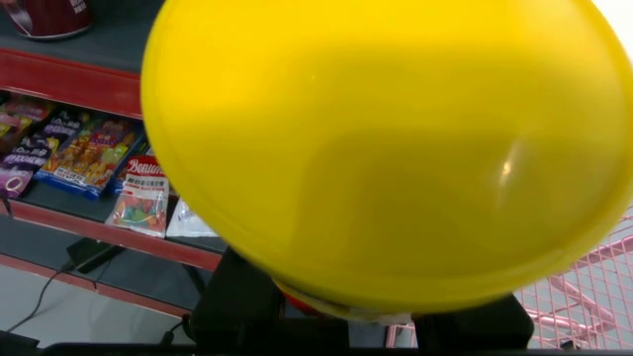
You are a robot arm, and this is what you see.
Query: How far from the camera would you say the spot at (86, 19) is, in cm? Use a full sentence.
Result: The distance from the camera to the spot at (86, 19) is 30.4 cm.
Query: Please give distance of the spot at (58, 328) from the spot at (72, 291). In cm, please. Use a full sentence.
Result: The vector from the spot at (58, 328) to the spot at (72, 291) has a length of 10.9 cm.
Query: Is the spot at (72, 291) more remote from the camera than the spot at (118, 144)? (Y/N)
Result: Y
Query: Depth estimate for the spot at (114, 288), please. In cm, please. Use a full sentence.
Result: The distance between the lens and the spot at (114, 288) is 97.6 cm.
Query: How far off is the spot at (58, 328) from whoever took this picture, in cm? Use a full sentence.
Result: The spot at (58, 328) has a depth from the camera of 99.7 cm.
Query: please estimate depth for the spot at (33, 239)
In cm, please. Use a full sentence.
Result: Along the camera's viewing axis, the spot at (33, 239) is 101.6 cm out.
